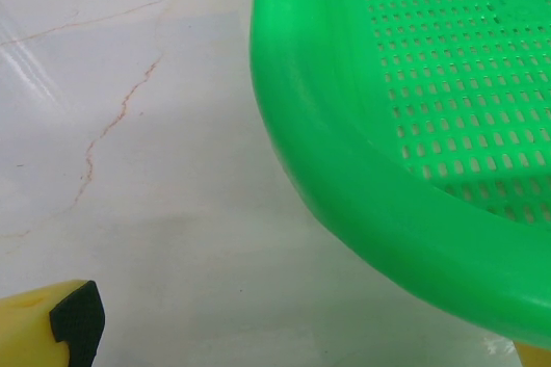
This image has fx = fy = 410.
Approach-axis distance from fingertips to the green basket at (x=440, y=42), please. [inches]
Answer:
roughly 5.8 inches
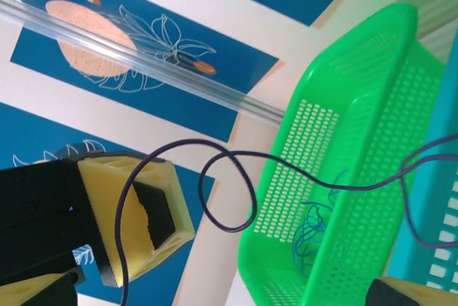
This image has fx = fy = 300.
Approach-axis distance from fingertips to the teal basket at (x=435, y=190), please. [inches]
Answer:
roughly 3.6 inches
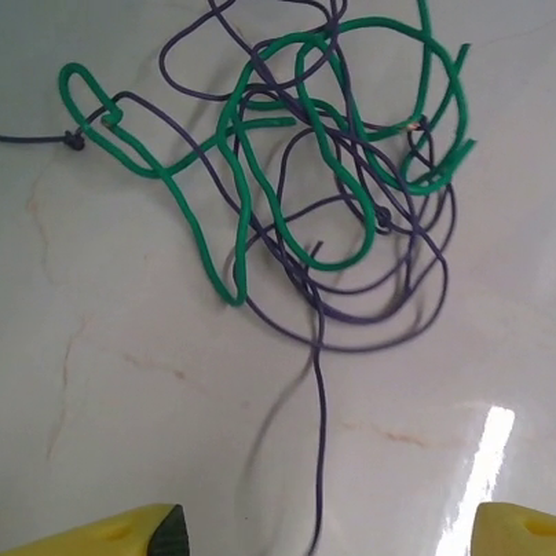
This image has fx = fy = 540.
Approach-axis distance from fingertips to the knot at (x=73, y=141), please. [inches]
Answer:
roughly 5.0 inches
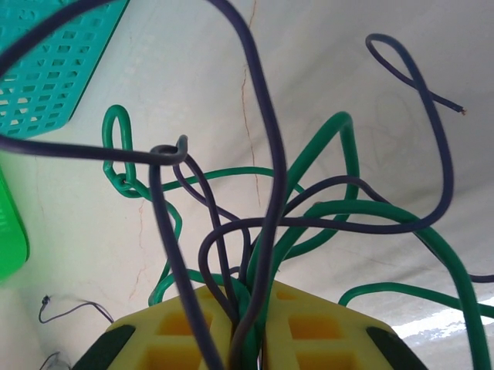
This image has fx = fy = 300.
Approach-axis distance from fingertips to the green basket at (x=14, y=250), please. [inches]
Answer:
roughly 7.5 inches
